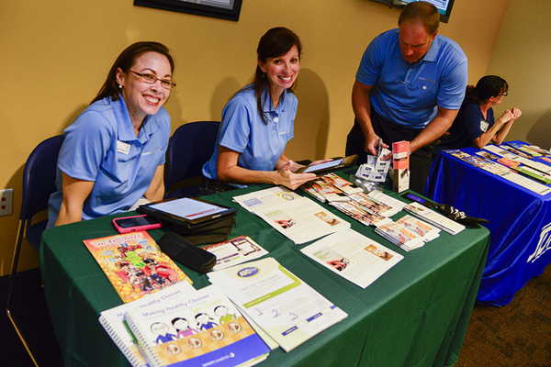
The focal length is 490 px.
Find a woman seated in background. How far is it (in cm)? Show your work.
Location: (118, 139)
Edges: (79, 220), (162, 44)
Span in the image = √((162 − 79)² + (220 − 44)²) = 195 px
Physical span ≈ 52.9 cm
Depth = focal length × physical span ÷ span in the image = 490 × 52.9 ÷ 195 = 132.9 cm
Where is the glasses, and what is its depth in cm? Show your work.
Location: (153, 80)
Edges: (129, 71), (175, 85)
Span in the image = √((175 − 129)² + (85 − 71)²) = 48 px
Physical span ≈ 13.1 cm
Depth = focal length × physical span ÷ span in the image = 490 × 13.1 ÷ 48 = 133.7 cm
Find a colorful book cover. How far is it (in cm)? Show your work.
Location: (134, 264)
Edges: (84, 241), (190, 283)
Span in the image = √((190 − 84)² + (283 − 241)²) = 114 px
Physical span ≈ 24.7 cm
Depth = focal length × physical span ÷ span in the image = 490 × 24.7 ÷ 114 = 106.2 cm
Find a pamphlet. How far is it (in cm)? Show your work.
Location: (278, 302)
Edges: (208, 272), (330, 326)
Span in the image = √((330 − 208)² + (326 − 272)²) = 133 px
Physical span ≈ 27.8 cm
Depth = focal length × physical span ÷ span in the image = 490 × 27.8 ÷ 133 = 102.4 cm
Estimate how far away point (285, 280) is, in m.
1.102
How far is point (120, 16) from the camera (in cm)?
168.2
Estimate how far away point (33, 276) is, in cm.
183.1
